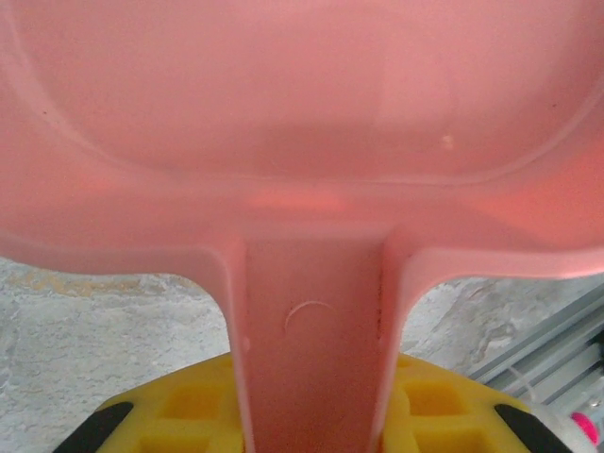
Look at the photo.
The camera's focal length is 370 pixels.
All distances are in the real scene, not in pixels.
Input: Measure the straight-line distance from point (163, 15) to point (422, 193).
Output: Looks like 0.064 m.
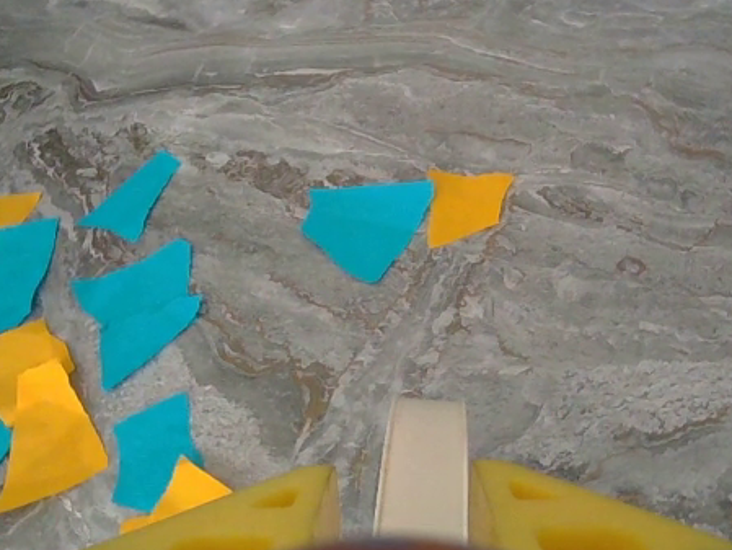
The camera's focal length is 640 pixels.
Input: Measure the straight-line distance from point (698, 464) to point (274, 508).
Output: Looks like 0.258 m.
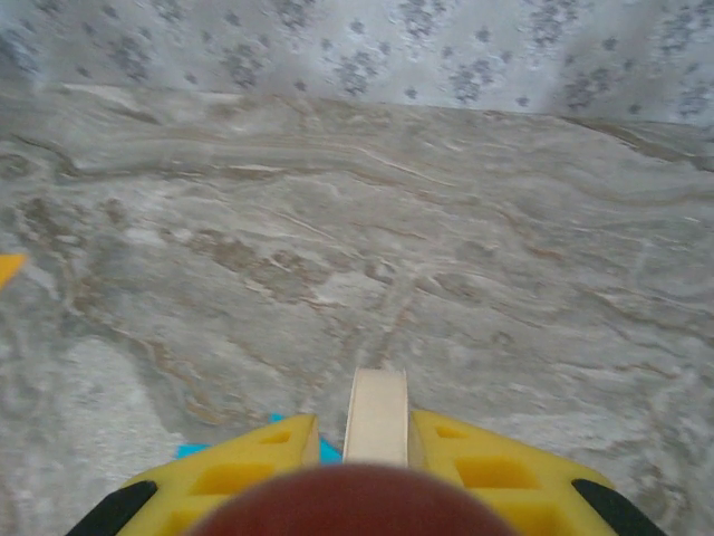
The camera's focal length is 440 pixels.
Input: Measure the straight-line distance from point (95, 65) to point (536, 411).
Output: Looks like 0.526 m.
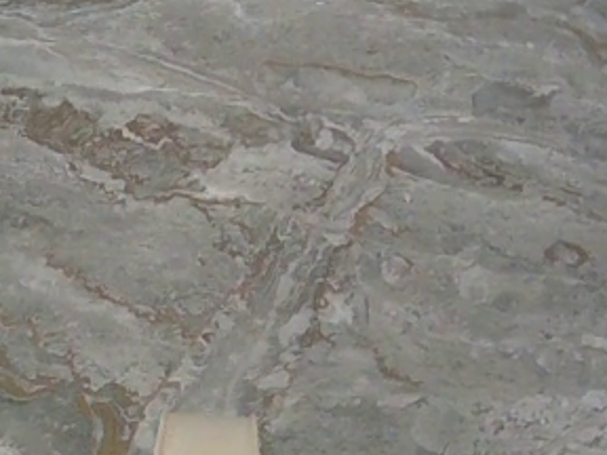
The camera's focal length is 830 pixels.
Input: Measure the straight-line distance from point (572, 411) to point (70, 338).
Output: Looks like 0.177 m.
